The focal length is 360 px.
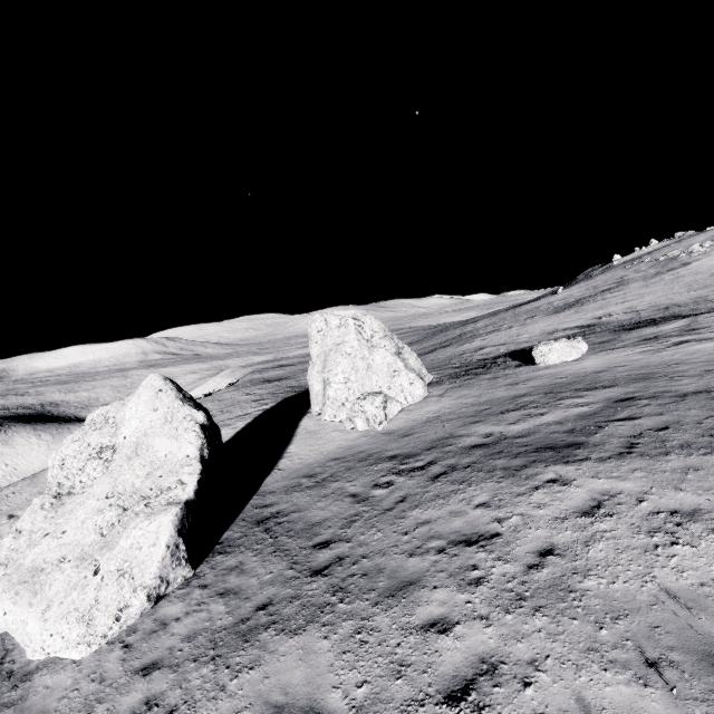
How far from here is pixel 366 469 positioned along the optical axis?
505 inches

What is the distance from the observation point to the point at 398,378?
59.9 ft

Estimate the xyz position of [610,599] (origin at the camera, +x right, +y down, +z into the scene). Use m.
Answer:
(3.79, 3.62, 5.32)

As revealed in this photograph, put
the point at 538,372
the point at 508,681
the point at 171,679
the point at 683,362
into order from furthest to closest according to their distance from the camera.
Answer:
1. the point at 538,372
2. the point at 683,362
3. the point at 171,679
4. the point at 508,681

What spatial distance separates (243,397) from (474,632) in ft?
126

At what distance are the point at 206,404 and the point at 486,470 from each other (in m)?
40.1

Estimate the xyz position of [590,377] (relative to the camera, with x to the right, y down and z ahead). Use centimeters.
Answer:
(989, 87, 1510)

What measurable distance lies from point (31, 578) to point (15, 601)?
1.70 feet

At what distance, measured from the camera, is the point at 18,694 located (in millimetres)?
7789

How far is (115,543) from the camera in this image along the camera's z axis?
940 centimetres

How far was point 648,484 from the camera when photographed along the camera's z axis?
7.14 m

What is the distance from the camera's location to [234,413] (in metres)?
33.2

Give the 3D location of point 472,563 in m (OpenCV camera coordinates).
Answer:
(2.19, 3.93, 6.78)

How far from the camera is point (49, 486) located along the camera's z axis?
456 inches

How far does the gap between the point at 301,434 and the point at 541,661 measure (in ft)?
53.3

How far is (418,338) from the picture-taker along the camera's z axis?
70188 millimetres

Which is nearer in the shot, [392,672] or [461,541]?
[392,672]

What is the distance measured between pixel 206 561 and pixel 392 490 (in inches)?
226

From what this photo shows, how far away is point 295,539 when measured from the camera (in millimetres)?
9977

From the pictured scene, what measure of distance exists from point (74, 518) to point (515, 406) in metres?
15.1

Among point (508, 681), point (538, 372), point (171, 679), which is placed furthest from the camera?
point (538, 372)

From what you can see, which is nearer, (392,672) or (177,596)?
(392,672)

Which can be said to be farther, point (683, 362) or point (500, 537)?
point (683, 362)
